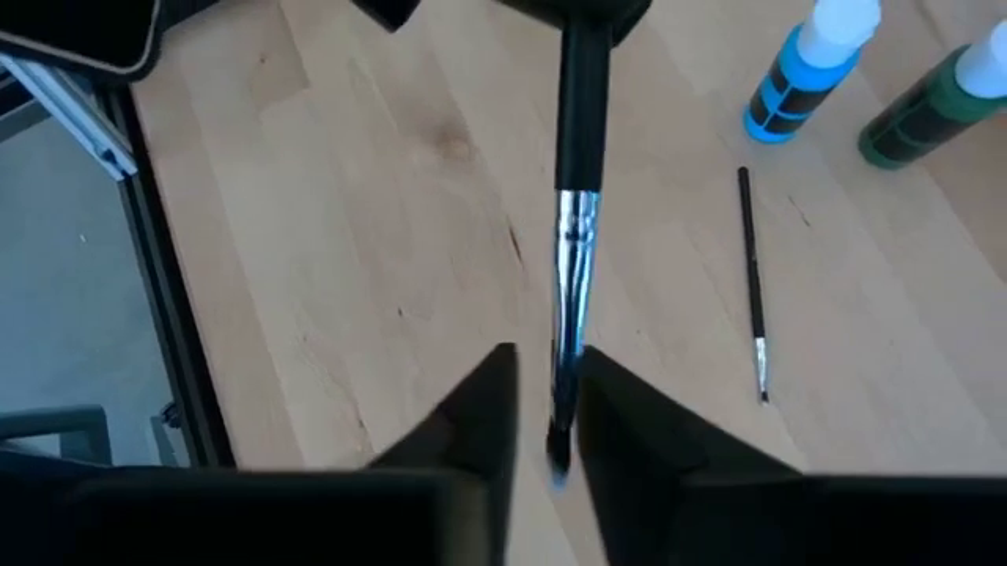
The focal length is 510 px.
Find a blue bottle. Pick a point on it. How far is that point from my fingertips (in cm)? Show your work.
Where the fingertips would meet: at (550, 367), depth ≈ 10.9 cm
Blue bottle: at (820, 54), depth ≈ 23.3 cm
Ahead = object depth − fingertip depth = 23.3 − 10.9 = 12.4 cm
Right of the fingertips ≈ 13.6 cm
Down from the fingertips ≈ -12.3 cm
Distance = √(ahead² + right² + down²) = √(12.4² + 13.6² + (-12.3)²) = 22.1 cm
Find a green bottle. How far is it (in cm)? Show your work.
Location: (955, 96)
Opposite edges: (926, 76), (961, 130)
Size in the image = √((961 − 926)² + (130 − 76)²) = 64 px
True size ≈ 3.2 cm
Distance = focal length × true size ÷ size in the image = 510 × 3.2 ÷ 64 = 25.5 cm
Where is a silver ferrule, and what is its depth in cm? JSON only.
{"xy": [578, 203], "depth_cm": 8.4}
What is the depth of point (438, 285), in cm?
33.6
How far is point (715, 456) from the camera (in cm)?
6.2
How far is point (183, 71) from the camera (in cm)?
40.3
